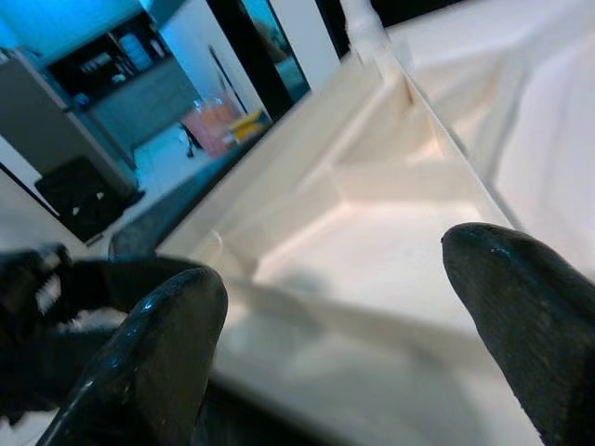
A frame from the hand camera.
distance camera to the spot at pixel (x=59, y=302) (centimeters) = 16
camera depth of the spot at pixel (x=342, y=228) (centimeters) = 26
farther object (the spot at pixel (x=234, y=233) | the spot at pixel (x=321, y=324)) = spot at pixel (x=234, y=233)
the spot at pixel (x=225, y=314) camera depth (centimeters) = 11
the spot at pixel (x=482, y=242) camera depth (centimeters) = 9
